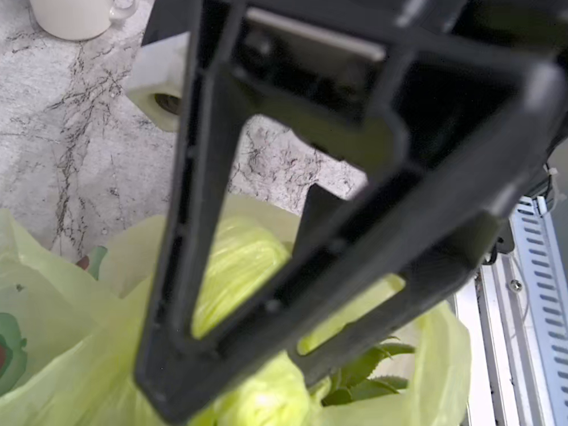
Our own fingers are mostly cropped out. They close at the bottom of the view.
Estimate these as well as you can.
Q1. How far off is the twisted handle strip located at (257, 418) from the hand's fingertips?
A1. About 2.1 cm.

